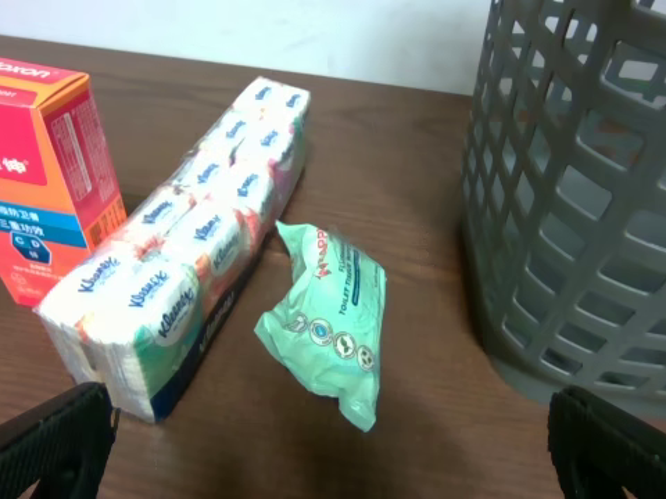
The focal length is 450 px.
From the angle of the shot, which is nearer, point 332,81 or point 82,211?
point 82,211

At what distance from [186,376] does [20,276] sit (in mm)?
121

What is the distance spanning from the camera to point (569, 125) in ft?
0.570

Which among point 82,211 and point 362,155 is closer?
point 82,211

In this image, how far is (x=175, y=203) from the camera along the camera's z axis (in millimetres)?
264

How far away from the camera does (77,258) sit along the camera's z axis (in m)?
0.243

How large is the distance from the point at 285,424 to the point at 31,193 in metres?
0.172

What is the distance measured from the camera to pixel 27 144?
19.4 cm

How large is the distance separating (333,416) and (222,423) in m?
0.059

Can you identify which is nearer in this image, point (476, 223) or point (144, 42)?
point (476, 223)

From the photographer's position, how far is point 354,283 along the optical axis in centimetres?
25.6

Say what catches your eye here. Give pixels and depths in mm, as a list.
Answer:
- box [10, 167]: 205 mm
- wipes [330, 326]: 231 mm
- basket wall [633, 208]: 167 mm
- tissues [190, 264]: 229 mm

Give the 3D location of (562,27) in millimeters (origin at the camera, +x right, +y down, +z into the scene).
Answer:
(88, -86, 172)

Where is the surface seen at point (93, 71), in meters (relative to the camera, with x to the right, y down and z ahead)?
(-0.285, -0.212, 0.532)

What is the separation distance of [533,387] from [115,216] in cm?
26.1

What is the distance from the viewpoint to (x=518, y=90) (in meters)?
0.227

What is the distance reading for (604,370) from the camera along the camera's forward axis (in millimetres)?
237

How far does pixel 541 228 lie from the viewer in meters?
0.206
